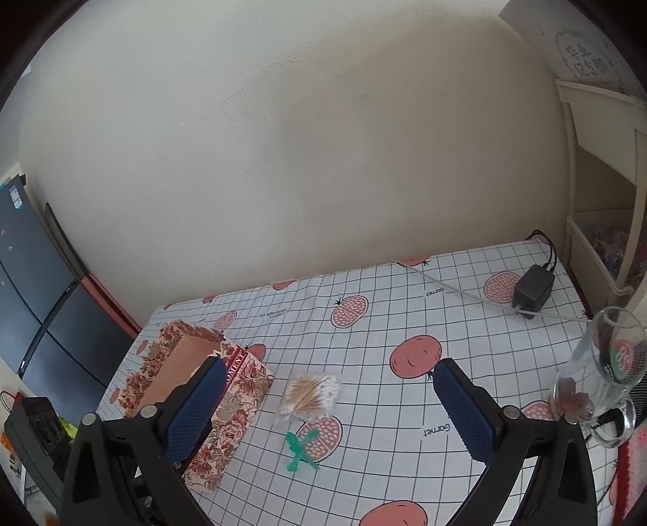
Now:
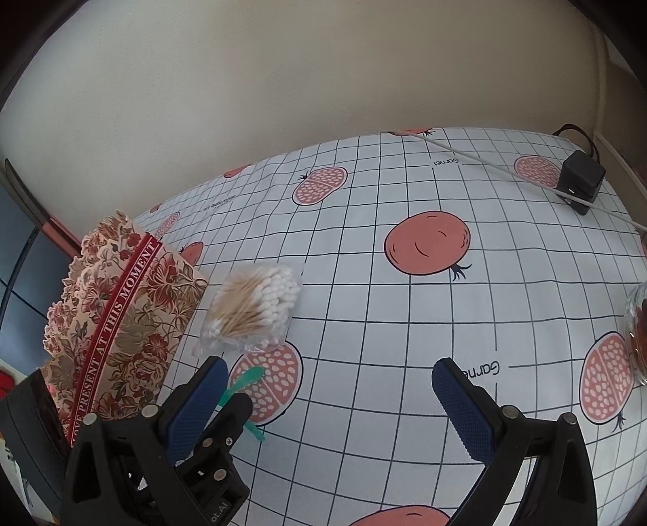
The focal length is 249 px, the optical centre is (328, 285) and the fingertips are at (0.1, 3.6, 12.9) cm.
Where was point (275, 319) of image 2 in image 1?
[328, 404]
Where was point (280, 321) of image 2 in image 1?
[330, 405]
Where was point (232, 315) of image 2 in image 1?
[301, 401]
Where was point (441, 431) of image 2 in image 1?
[416, 460]
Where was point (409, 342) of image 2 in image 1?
[400, 415]
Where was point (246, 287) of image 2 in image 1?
[309, 385]
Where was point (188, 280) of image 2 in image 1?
[263, 375]
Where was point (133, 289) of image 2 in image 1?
[230, 381]
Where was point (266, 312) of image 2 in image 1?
[322, 401]
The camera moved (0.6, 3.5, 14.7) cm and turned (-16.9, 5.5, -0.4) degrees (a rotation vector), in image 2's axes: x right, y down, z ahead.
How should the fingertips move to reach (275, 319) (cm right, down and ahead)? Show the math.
Match in image 1: (328, 404)
Lens distortion: small
Corrected for the turn = (328, 404) rotated by (16.9, -5.5, 0.4) degrees = (304, 323)
Parallax in x = 304 − 275 = 29 px
Pixels from centre = 304 − 328 = -24 px
Depth = (focal length × move right − pixels from centre × move ahead) / parallax = (249 × 0.6 − (-24) × 14.7) / 29 = (149.4 − (-352.8)) / 29 = 502.2 / 29 = 17.3 cm
Right of the camera = (x − centre x) × depth / focal length = (275 − 328) × 17.3 / 249 = -3.7 cm
Down from the camera = (y − centre y) × depth / focal length = (319 − 285) × 17.3 / 249 = 2.4 cm
From the fingertips = (right, down, depth) − fingertips = (-3.7, 2.4, 17.3) − (0.1, 3.6, 12.9) = (-3.8, -1.2, 4.4) cm
Between the fingers? no
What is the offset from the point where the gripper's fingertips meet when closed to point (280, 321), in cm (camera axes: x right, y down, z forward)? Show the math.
Match in image 1: (330, 405)
Lens distortion: too large to triangulate
Depth ≈ 16.8 cm
Right of the camera = (x − centre x) × depth / focal length = (280 − 328) × 16.8 / 249 = -3.2 cm
Down from the camera = (y − centre y) × depth / focal length = (321 − 285) × 16.8 / 249 = 2.4 cm
From the fingertips = (right, down, depth) − fingertips = (-3.2, 2.4, 16.8) − (0.1, 3.6, 12.9) = (-3.3, -1.2, 3.9) cm
Between the fingers? no
